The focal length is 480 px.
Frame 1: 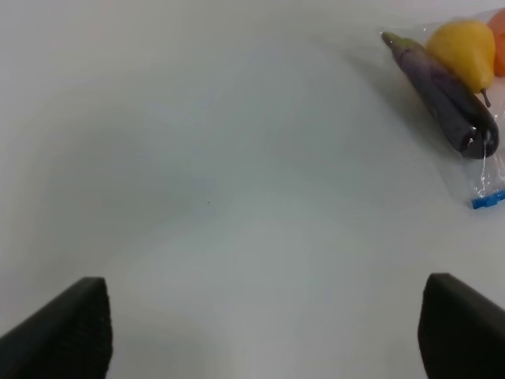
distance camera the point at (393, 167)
around 413 mm
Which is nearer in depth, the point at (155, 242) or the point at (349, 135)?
the point at (155, 242)
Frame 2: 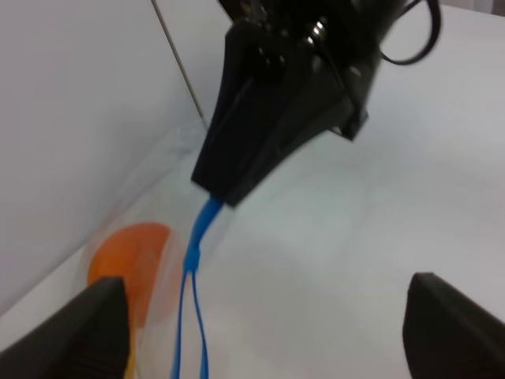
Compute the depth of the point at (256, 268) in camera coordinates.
around 433 mm
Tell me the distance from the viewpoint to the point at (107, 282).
around 114 mm
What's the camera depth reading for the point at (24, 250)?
around 467 mm
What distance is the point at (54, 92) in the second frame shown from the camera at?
around 424 mm
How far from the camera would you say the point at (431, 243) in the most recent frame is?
around 402 mm
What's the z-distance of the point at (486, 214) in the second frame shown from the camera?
around 406 mm
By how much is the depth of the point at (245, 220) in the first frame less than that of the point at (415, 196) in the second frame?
58 mm
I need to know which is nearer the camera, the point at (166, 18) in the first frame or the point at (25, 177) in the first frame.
the point at (25, 177) in the first frame
